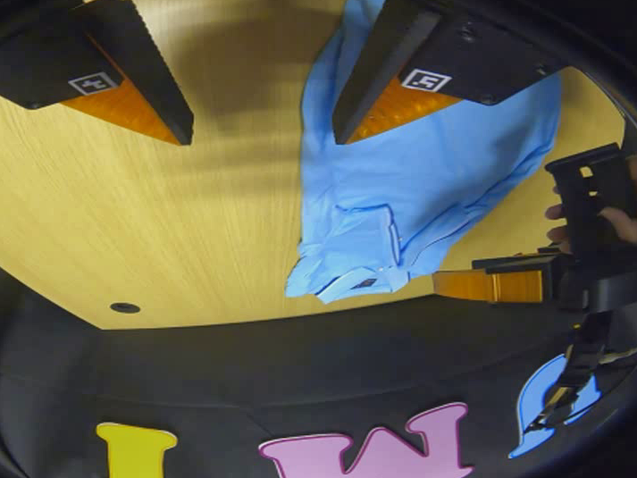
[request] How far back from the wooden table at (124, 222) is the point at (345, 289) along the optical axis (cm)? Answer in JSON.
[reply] {"result_cm": 24.7}
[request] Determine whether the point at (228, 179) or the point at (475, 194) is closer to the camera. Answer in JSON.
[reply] {"result": "point at (228, 179)"}
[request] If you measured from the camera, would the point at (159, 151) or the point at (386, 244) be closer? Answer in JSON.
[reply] {"result": "point at (159, 151)"}
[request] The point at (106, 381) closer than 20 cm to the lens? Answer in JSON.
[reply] {"result": false}
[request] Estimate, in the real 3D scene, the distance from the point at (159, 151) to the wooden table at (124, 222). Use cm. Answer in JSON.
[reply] {"result_cm": 10.7}
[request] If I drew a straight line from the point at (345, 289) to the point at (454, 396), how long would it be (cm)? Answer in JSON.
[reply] {"result_cm": 37.5}
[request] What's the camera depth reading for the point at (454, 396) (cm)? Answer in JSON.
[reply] {"result_cm": 39.2}
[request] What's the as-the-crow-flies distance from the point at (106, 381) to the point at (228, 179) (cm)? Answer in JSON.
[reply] {"result_cm": 56.5}
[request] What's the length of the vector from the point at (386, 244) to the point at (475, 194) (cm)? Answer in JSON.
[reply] {"result_cm": 16.0}
